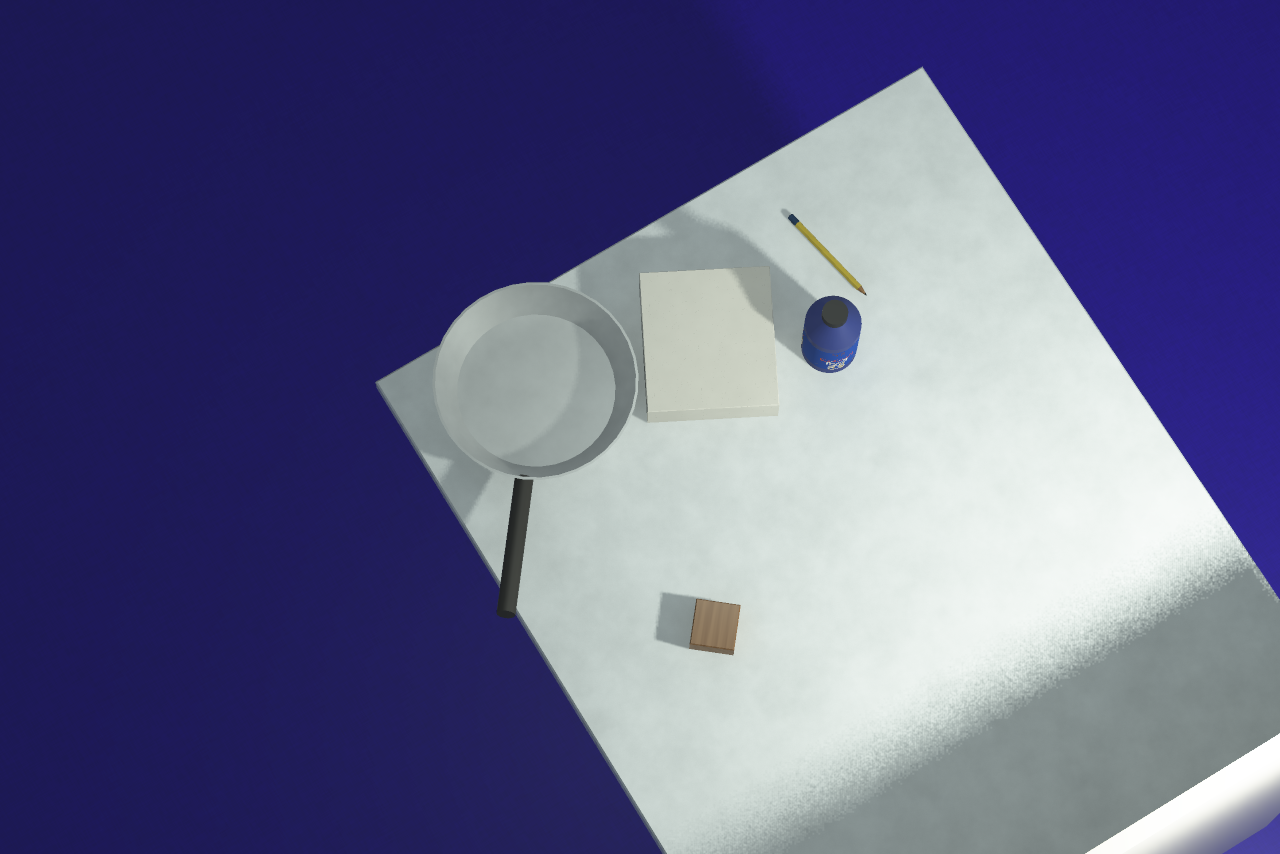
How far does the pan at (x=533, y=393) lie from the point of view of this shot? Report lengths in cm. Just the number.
435
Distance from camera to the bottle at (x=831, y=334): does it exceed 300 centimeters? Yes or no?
Yes.
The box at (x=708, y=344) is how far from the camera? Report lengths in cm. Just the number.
433
